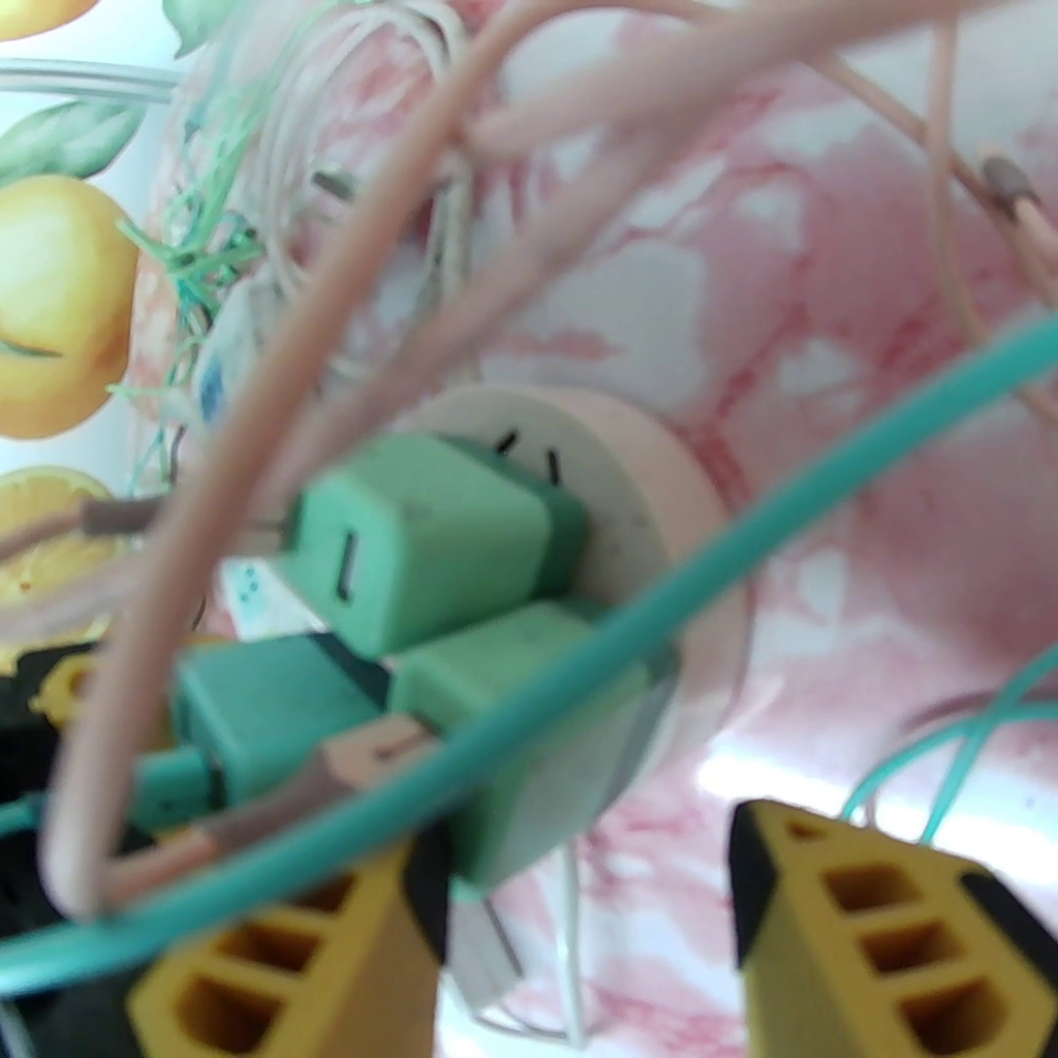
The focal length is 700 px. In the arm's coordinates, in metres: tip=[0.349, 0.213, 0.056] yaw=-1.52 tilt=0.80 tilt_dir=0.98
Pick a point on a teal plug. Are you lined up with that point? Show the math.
Teal plug: at (425, 537)
Going straight down, the gripper lands at: (786, 723)
Gap right in the picture: about -0.027 m
Gap up in the picture: about 0.043 m
Picture right, in the arm's axes = (cos(yaw), sin(yaw)) = (cos(-1.52), sin(-1.52)) = (0.051, -0.999)
Picture up, in the arm's axes = (-sin(yaw), cos(yaw)) = (0.999, 0.051)
Move = gap right * picture right + gap up * picture up = -0.027 * (0.051, -0.999) + 0.043 * (0.999, 0.051) = (0.042, 0.029) m
New position = tip + move = (0.349, 0.213) + (0.042, 0.029) = (0.391, 0.242) m
Distance to move = sqrt(0.042^2 + 0.029^2) = 0.051 m
Lined up (within 0.02 m)? 0.051 >= 0.02, so no
